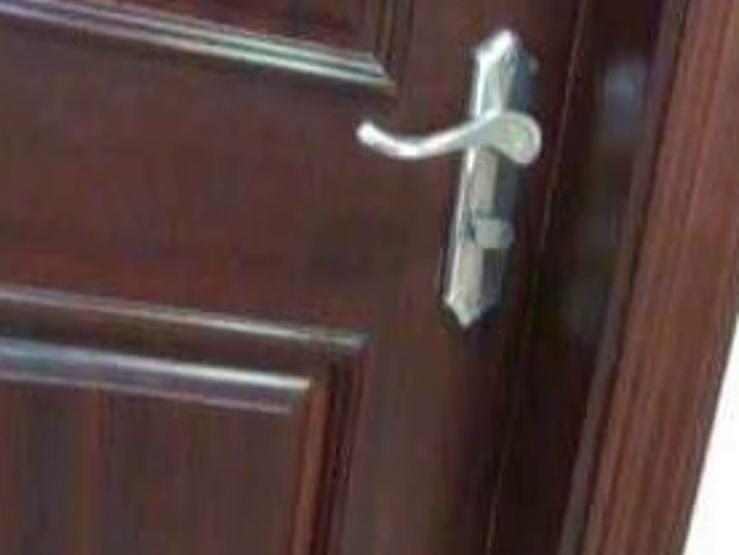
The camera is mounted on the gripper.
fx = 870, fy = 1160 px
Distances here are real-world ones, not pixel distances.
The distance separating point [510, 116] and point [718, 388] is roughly 18.2 cm.
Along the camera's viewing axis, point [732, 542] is 62.4 cm out.
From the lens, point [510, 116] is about 58.3 cm away.
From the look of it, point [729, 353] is 60.1 cm from the camera.
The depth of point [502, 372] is 65.0 cm.
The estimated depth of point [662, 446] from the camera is 55.6 cm.
